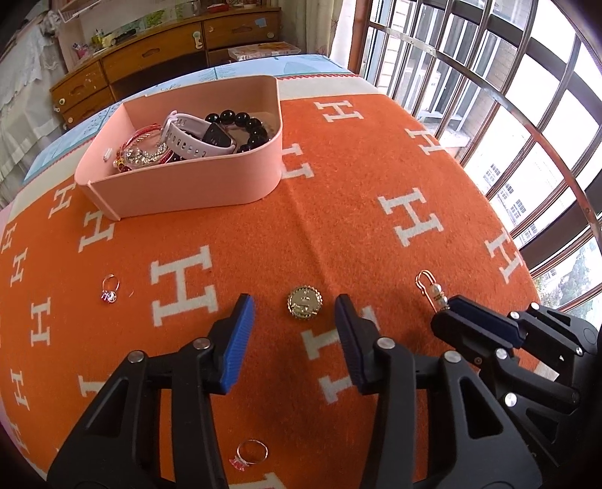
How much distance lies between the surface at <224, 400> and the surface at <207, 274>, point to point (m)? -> ~0.077 m
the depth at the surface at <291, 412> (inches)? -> ~3.8 in
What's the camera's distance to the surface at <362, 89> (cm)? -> ~27.0 cm
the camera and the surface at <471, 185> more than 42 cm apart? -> no
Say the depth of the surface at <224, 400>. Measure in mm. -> ~98 mm
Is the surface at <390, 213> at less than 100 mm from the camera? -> no
